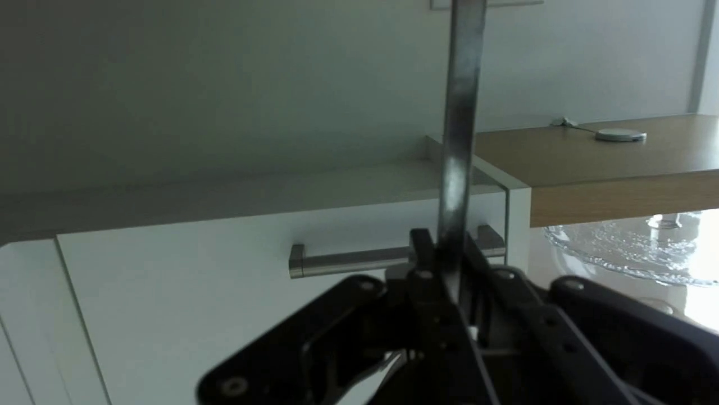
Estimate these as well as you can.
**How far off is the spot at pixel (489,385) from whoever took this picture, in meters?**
0.075

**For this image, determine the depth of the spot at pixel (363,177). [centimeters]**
56.7

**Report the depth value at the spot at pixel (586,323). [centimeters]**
11.1

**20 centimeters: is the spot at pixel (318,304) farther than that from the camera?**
no

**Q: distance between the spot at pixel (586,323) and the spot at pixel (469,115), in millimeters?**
67

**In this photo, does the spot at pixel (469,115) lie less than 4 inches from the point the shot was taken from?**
no

